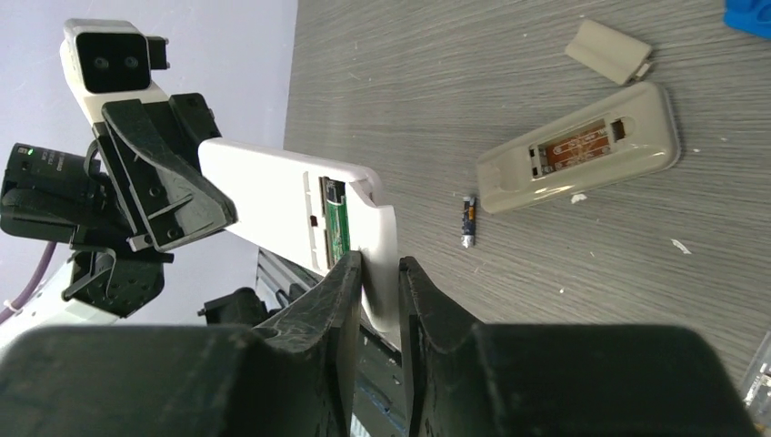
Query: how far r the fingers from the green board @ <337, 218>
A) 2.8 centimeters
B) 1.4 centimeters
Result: A
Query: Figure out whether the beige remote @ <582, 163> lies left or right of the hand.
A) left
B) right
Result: B
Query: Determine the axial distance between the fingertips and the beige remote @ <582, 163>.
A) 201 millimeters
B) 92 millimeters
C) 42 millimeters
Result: B
